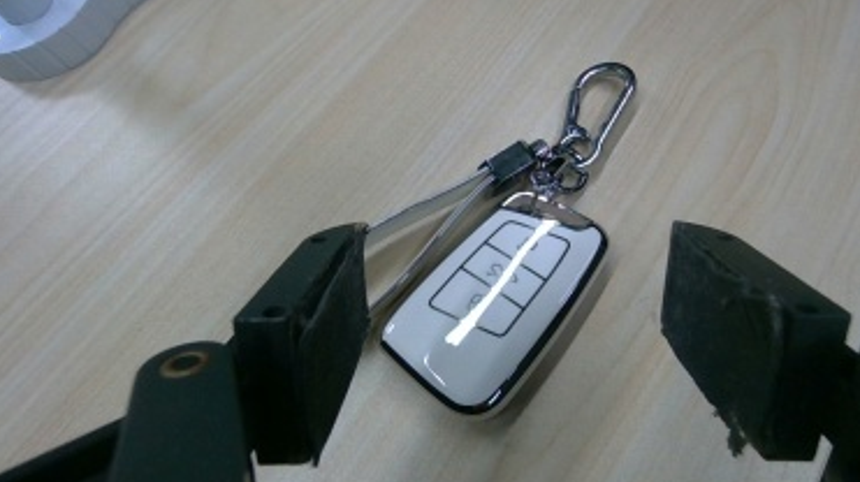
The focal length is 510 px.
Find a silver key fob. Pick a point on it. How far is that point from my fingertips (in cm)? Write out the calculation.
Where the fingertips would meet: pixel (520, 253), depth ≈ 11.4 cm
Silver key fob: pixel (469, 334), depth ≈ 13.3 cm
Ahead = object depth - fingertip depth = 13.3 - 11.4 = 1.9 cm
Right of the fingertips ≈ -1.2 cm
Down from the fingertips ≈ 2.3 cm
Distance = √(ahead² + right² + down²) = √(1.9² + (-1.2)² + 2.3²) = 3.2 cm
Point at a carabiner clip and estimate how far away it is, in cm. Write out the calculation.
Location: (615, 70)
Opposite edges: (570, 99), (612, 123)
Apparent size = √((612 - 570)² + (123 - 99)²) = 48 px
Physical size ≈ 1.7 cm
Depth = focal length · physical size / apparent size = 510 · 1.7 / 48 = 18.1 cm
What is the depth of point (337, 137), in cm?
18.6
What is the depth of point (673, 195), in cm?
16.4
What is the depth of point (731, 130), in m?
0.17
